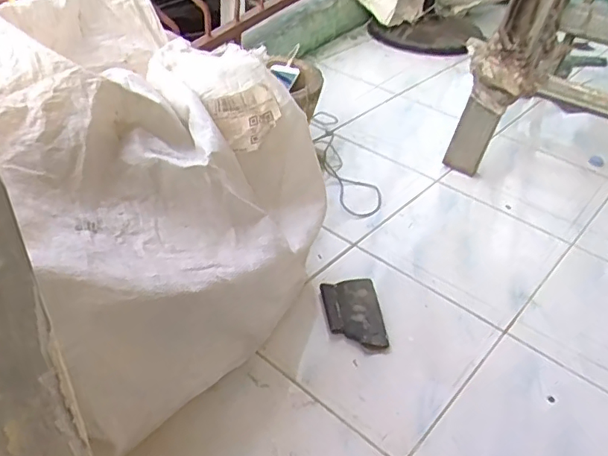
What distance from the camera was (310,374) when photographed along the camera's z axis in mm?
794

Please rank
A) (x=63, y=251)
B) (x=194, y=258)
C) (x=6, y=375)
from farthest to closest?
(x=194, y=258) → (x=63, y=251) → (x=6, y=375)

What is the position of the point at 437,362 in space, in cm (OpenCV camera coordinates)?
(20.0, 20.1, 83.1)

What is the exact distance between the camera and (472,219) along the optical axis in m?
1.104

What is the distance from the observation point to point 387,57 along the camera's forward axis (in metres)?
1.724

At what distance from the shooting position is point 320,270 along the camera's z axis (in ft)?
3.181

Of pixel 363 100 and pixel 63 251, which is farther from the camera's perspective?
pixel 363 100

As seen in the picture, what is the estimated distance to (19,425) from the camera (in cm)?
28.4

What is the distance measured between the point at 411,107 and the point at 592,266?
609 millimetres

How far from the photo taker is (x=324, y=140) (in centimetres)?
125.4

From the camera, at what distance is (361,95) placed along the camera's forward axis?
1.574 metres

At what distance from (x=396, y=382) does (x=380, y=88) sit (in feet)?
3.166

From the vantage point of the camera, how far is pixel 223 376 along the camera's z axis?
2.544 ft

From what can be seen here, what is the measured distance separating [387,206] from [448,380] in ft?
1.278

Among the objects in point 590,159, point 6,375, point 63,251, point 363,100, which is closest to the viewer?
point 6,375

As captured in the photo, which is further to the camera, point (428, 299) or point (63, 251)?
point (428, 299)

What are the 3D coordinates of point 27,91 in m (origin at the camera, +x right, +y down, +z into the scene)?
(-0.350, -0.173, 0.702)

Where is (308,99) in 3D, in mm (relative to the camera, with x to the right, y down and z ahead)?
(10, -269, 1160)

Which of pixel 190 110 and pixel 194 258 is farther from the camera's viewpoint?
pixel 190 110

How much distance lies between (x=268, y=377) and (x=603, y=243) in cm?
66.1

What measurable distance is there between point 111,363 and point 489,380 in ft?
1.728

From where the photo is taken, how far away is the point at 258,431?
724mm

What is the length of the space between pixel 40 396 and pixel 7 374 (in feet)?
0.102
